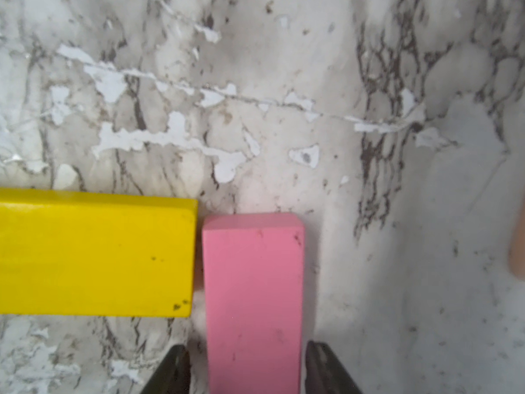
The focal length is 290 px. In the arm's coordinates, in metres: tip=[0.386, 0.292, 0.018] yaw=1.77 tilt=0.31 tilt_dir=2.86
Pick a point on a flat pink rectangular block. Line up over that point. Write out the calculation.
Flat pink rectangular block: pixel (253, 299)
Where the gripper would land: (243, 364)
Error right in the picture ≈ 0.002 m
Error up in the picture ≈ 0.025 m
Picture right, in the arm's axes = (cos(yaw), sin(yaw)) = (cos(1.77), sin(1.77)) = (-0.198, 0.980)
Picture up, in the arm's axes = (-sin(yaw), cos(yaw)) = (-0.980, -0.198)
Move = error right * picture right + error up * picture up = 0.002 * (-0.198, 0.980) + 0.025 * (-0.980, -0.198) = (-0.025, -0.003) m
Goal = tip + move = (0.386, 0.292) + (-0.025, -0.003) = (0.361, 0.289) m
Distance to move = sqrt((-0.025)^2 + (-0.003)^2) = 0.025 m
Lined up before the move (within 0.02 m)? 0.025 >= 0.02, so no
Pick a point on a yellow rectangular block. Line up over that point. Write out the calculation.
Yellow rectangular block: pixel (73, 250)
Where the gripper would land: (243, 364)
Error right in the picture ≈ -0.045 m
Error up in the picture ≈ 0.040 m
Picture right, in the arm's axes = (cos(yaw), sin(yaw)) = (cos(1.77), sin(1.77)) = (-0.198, 0.980)
Picture up, in the arm's axes = (-sin(yaw), cos(yaw)) = (-0.980, -0.198)
Move = error right * picture right + error up * picture up = -0.045 * (-0.198, 0.980) + 0.040 * (-0.980, -0.198) = (-0.030, -0.052) m
Goal = tip + move = (0.386, 0.292) + (-0.030, -0.052) = (0.356, 0.240) m
Distance to move = sqrt((-0.030)^2 + (-0.052)^2) = 0.060 m
Lined up before the move (within 0.02 m)? 0.060 >= 0.02, so no
